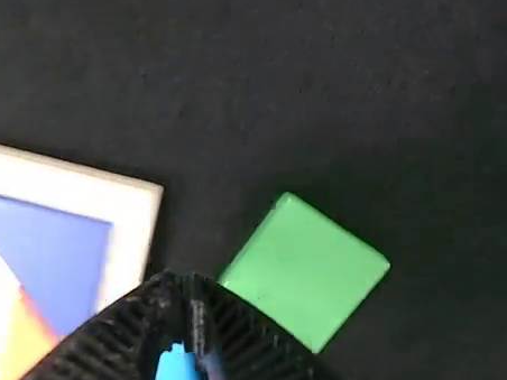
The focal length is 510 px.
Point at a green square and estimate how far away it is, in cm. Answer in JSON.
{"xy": [305, 271], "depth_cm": 14.1}
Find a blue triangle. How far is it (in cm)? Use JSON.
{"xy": [54, 249], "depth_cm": 14.8}
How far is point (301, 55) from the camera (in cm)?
13.4
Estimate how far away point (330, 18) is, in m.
0.13
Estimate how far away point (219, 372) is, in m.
0.10
